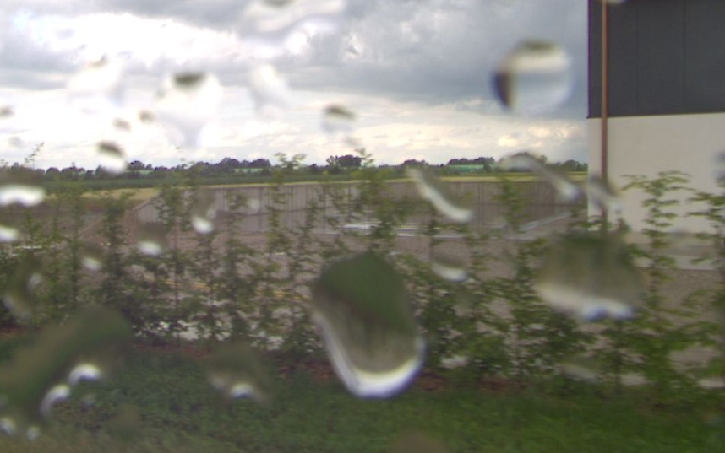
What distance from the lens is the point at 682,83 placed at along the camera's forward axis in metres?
21.7

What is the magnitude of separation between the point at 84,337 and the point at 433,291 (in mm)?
3677

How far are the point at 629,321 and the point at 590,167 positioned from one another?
1617cm

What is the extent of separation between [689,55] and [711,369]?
13588mm

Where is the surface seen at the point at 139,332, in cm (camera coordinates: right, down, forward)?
(-230, 107, 837)

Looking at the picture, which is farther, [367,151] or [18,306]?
[18,306]

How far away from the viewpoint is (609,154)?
877 inches

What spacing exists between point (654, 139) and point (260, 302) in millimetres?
16423

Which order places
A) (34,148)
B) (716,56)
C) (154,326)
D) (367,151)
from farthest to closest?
(716,56)
(34,148)
(154,326)
(367,151)

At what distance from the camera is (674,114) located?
71.5ft

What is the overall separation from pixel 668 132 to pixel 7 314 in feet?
57.3

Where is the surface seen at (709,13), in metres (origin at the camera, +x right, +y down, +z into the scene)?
(7.98, -4.89, 21.45)

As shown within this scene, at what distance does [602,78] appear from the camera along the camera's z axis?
73.0 feet

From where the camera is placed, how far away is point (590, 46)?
2225 cm

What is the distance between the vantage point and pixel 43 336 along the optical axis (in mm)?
8607

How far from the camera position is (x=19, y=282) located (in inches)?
359

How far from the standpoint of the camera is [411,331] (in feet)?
24.2

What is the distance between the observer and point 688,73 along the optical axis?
21662 millimetres

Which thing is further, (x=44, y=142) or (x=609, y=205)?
(x=609, y=205)

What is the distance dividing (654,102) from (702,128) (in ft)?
3.89

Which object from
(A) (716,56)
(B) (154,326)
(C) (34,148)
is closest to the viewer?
(B) (154,326)

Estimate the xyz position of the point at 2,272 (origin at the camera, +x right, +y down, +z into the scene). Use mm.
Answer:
(-4143, 522, 9028)
